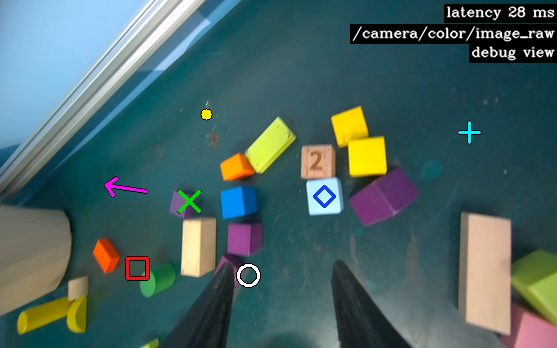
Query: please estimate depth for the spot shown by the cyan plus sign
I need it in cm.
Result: Around 17.4 cm.
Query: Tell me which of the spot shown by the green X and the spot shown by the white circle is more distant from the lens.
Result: The spot shown by the green X.
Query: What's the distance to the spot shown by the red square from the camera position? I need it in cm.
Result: Around 30.7 cm.
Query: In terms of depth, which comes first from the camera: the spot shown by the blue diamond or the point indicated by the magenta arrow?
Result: The spot shown by the blue diamond.
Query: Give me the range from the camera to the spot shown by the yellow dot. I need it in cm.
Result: Around 29.6 cm.
